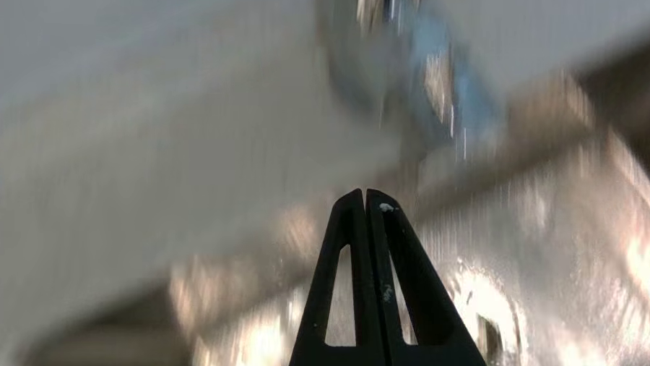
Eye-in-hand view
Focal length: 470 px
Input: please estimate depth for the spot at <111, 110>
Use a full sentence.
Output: Along the camera's viewing axis, the spot at <111, 110> is 11.2 inches out.
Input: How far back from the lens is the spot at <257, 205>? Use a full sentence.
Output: The spot at <257, 205> lies at roughly 9.6 inches from the camera.
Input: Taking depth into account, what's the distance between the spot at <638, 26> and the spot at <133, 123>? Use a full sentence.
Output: The distance separating the spot at <638, 26> and the spot at <133, 123> is roughly 11.4 inches.
